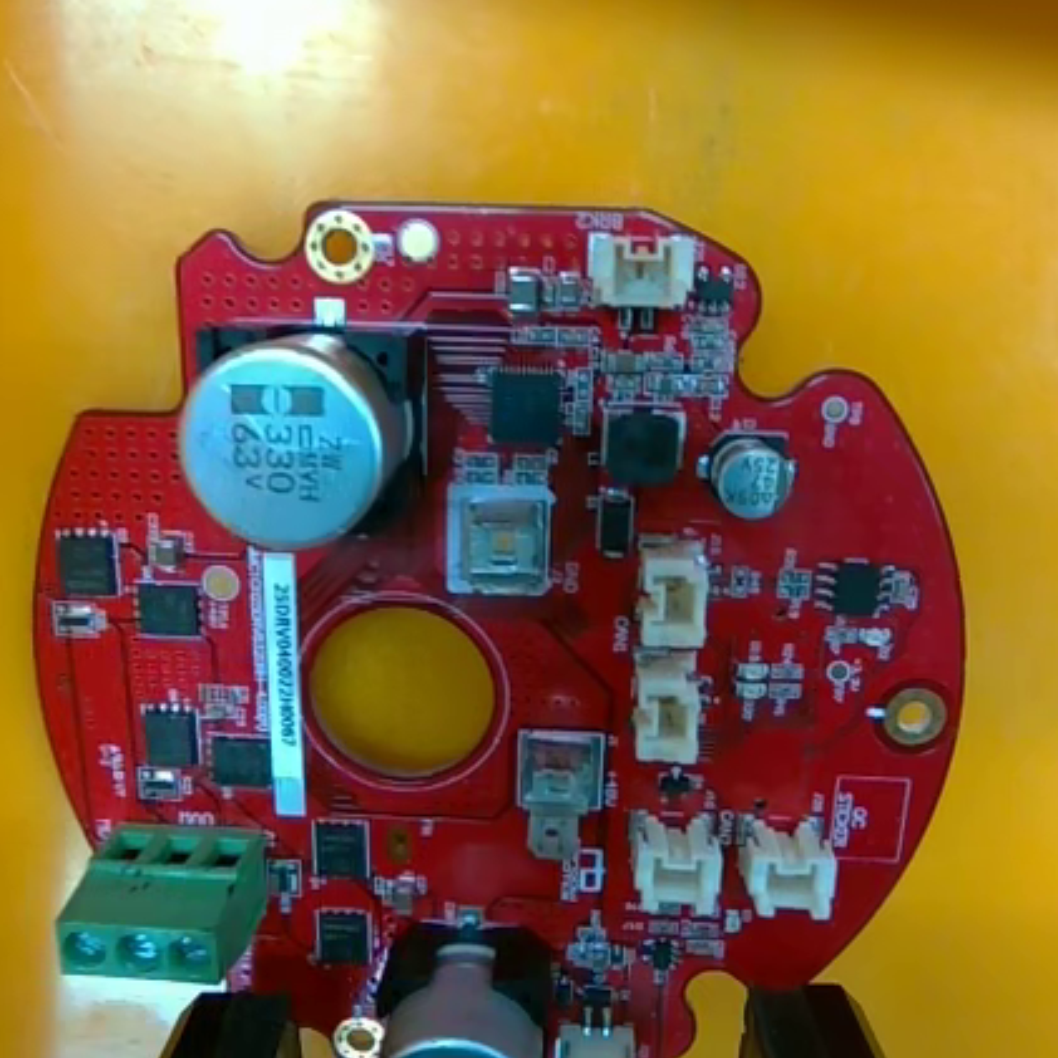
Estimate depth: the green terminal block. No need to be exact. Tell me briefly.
The distance between the lens and the green terminal block is 92 mm.
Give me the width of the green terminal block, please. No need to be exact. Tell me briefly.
To grasp the green terminal block, the gripper must open about 18 mm.
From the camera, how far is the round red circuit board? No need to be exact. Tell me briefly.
The round red circuit board appears at a camera distance of 95 mm.
